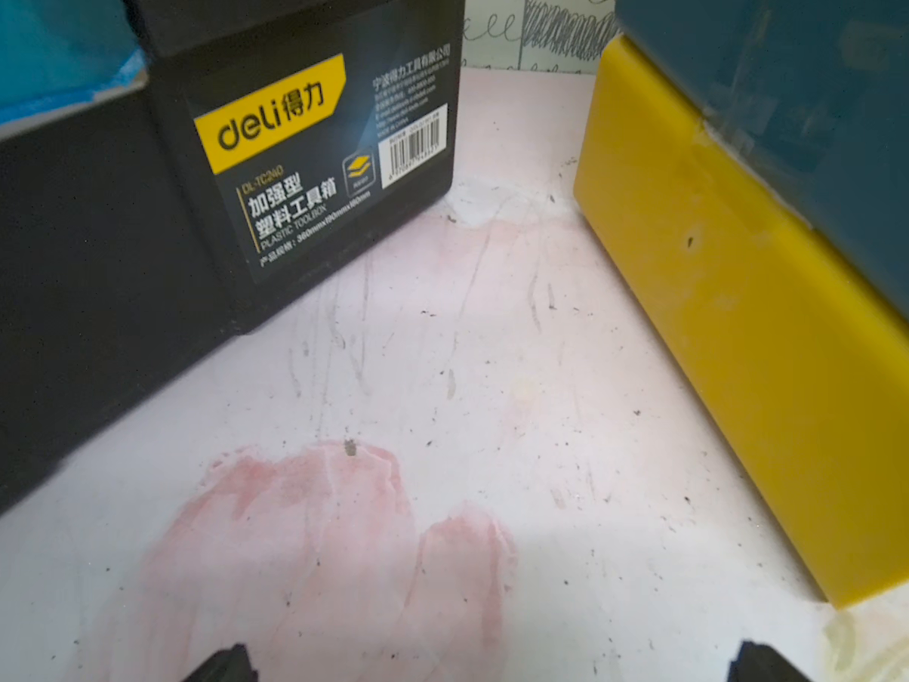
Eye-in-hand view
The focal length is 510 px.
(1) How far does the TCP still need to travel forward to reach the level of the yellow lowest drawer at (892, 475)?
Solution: 4.4 cm along the approach axis.
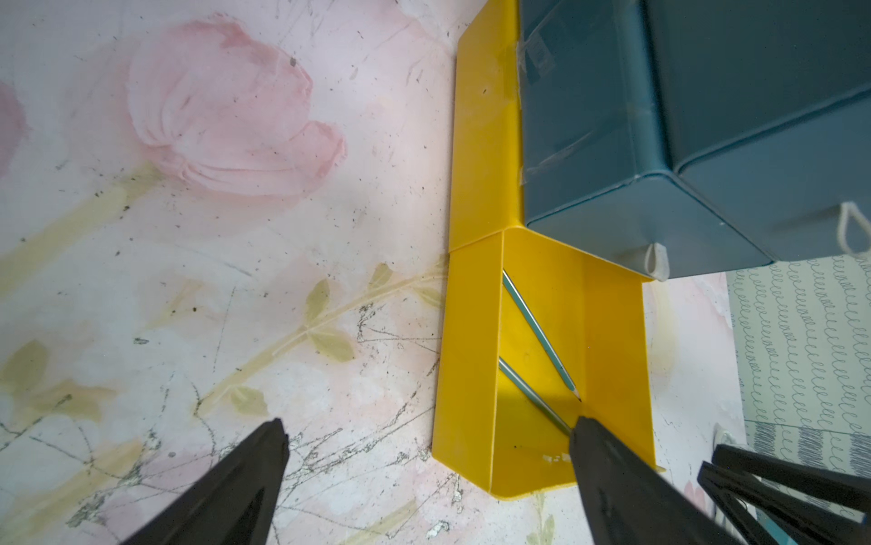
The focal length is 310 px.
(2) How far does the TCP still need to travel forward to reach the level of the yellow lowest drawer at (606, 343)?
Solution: 17.4 cm along the approach axis.
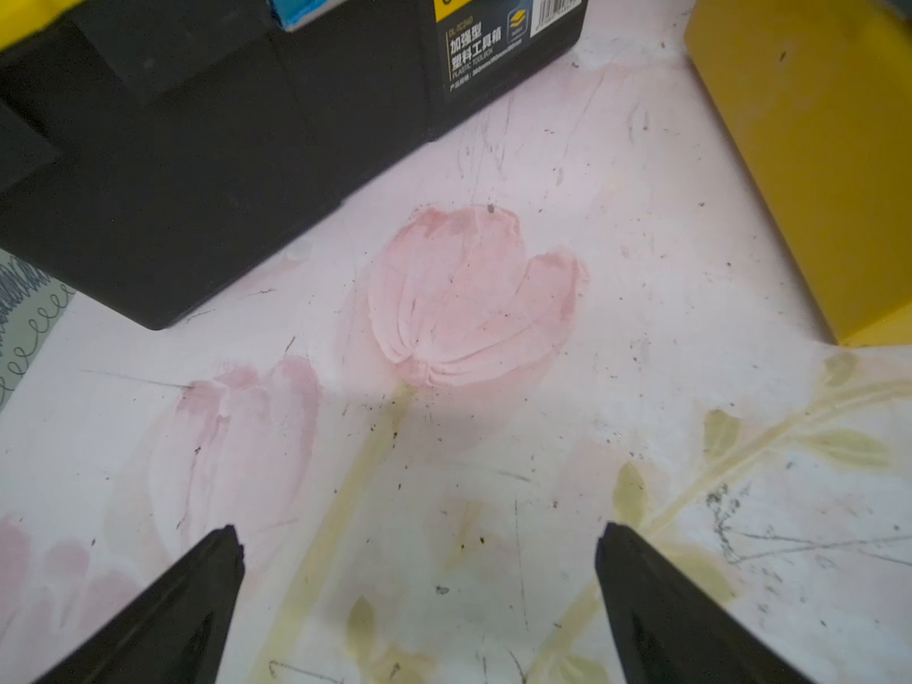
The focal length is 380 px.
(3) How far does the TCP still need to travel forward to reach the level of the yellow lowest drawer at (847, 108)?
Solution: 10.4 cm along the approach axis.
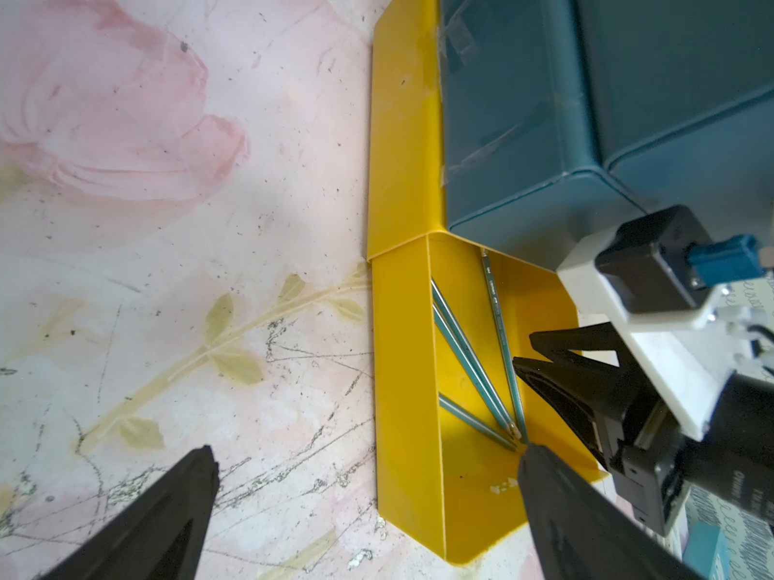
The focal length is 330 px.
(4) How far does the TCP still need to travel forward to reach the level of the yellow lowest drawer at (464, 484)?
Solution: 9.2 cm along the approach axis.
